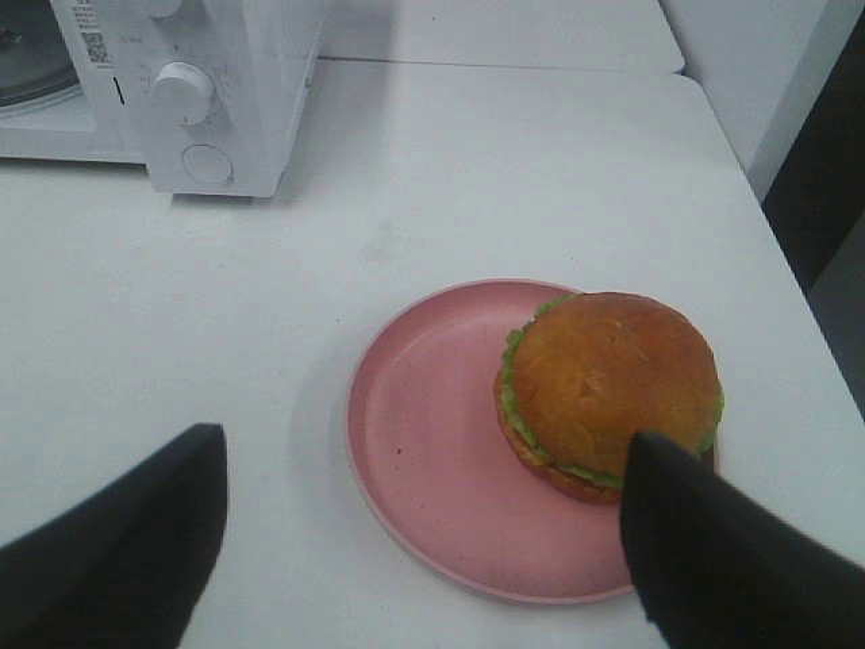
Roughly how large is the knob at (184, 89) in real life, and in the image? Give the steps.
Real size ≈ 3.9 cm
Edges: (170, 119), (196, 67)
Apparent size = √((196 - 170)² + (119 - 67)²) = 58 px
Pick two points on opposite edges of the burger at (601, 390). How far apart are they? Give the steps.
Real size ≈ 11.2 cm
Edges: (509, 441), (701, 336)
Apparent size = √((701 - 509)² + (441 - 336)²) = 219 px
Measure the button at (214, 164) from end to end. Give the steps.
Real size ≈ 3.6 cm
Edges: (183, 164), (231, 164)
Apparent size = 231 - 183 = 48 px
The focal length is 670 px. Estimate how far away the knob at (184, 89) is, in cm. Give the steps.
Depth = focal length × real size / apparent size = 670 × 3.9 / 58 = 45.1 cm
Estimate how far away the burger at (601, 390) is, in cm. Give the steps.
Depth = focal length × real size / apparent size = 670 × 11.2 / 219 = 34.3 cm
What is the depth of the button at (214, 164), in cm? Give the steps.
Depth = focal length × real size / apparent size = 670 × 3.6 / 48 = 50.2 cm
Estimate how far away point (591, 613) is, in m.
0.330
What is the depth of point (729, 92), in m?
0.621
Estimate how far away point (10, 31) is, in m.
0.597
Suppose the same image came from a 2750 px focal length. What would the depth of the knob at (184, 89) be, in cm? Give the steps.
Depth = focal length × real size / apparent size = 2750 × 3.9 / 58 = 184.9 cm
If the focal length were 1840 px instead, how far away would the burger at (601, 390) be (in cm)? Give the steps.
Depth = focal length × real size / apparent size = 1840 × 11.2 / 219 = 94.1 cm
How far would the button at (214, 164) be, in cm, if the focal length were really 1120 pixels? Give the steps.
Depth = focal length × real size / apparent size = 1120 × 3.6 / 48 = 84.0 cm
